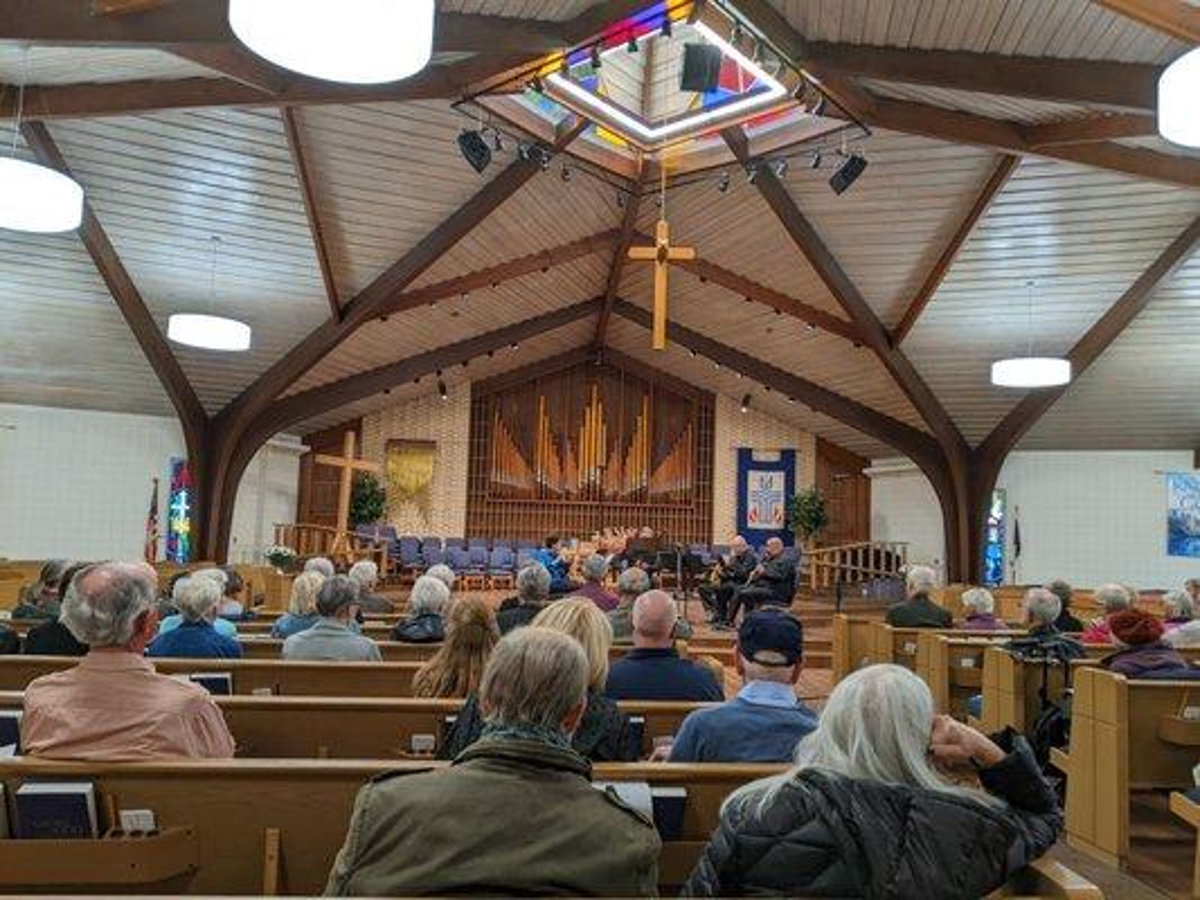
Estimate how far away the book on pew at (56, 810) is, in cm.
180.4
